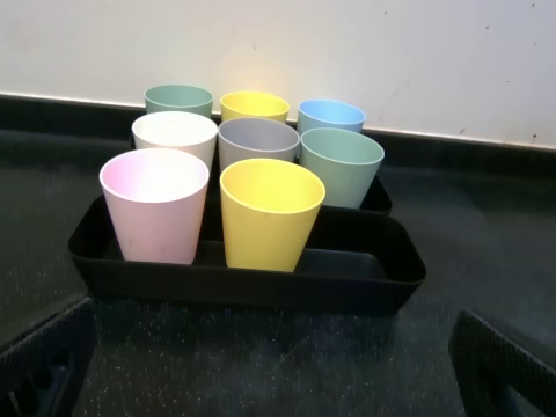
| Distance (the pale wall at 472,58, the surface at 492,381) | 53.3 cm |
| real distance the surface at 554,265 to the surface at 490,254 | 6.5 cm |
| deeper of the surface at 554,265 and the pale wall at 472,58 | the pale wall at 472,58 |
